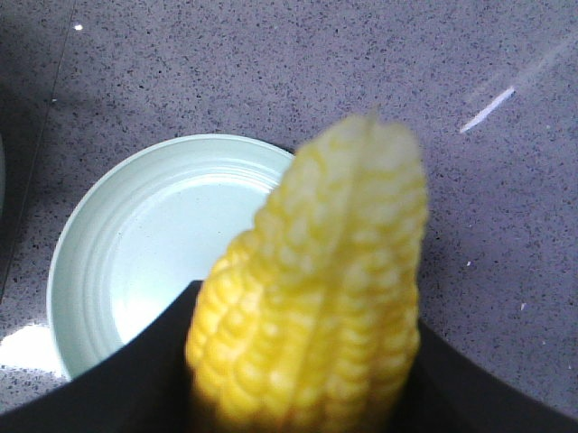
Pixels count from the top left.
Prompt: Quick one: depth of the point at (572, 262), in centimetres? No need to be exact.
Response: I'd estimate 33 centimetres.

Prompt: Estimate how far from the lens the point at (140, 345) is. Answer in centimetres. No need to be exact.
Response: It's about 8 centimetres away.

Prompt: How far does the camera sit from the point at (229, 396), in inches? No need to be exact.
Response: 3 inches from the camera.

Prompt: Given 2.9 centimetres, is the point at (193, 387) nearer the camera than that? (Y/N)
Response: N.

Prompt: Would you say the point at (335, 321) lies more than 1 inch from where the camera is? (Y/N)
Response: Y.

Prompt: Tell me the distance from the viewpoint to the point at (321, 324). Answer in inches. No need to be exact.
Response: 3 inches.

